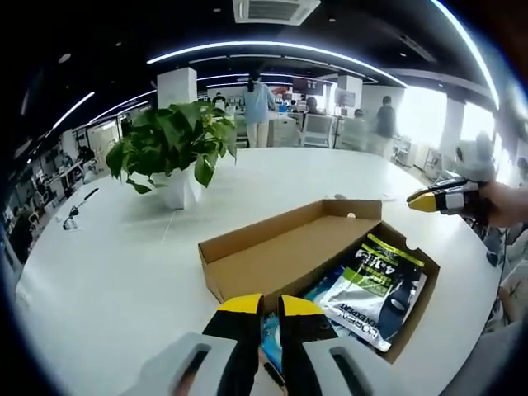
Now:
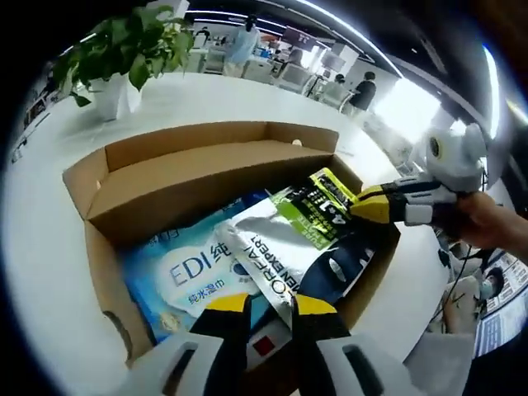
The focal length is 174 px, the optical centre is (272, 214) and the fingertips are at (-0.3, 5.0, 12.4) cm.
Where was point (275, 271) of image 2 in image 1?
[361, 320]
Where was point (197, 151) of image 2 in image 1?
[278, 240]
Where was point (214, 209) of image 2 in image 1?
[310, 287]
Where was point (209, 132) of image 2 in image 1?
[283, 221]
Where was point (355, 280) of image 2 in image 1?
[411, 307]
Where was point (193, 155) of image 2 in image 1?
[278, 245]
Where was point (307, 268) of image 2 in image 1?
[379, 311]
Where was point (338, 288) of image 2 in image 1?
[401, 315]
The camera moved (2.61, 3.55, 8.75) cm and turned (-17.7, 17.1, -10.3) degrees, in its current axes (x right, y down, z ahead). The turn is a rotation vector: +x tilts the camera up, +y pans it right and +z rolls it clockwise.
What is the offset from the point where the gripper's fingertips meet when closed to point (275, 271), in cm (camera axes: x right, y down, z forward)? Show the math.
Same point in image 1: (361, 320)
Lens distortion: too large to triangulate
Depth by eye: about 13.6 cm
Right of the camera: about 0.3 cm
Down from the camera: about 4.6 cm
Offset = (right, down, depth) - fingertips = (0.3, 4.6, 13.6) - (-0.3, 5.0, 12.4) = (0.6, -0.4, 1.2) cm
Between the fingers? maybe
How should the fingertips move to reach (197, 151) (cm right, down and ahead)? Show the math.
Same point in image 1: (278, 240)
Lens distortion: too large to triangulate
Depth by eye: about 21.7 cm
Right of the camera: about -10.5 cm
Down from the camera: about -8.9 cm
Offset = (right, down, depth) - fingertips = (-10.5, -8.9, 21.7) - (-0.3, 5.0, 12.4) = (-10.2, -13.9, 9.3) cm
Between the fingers? no
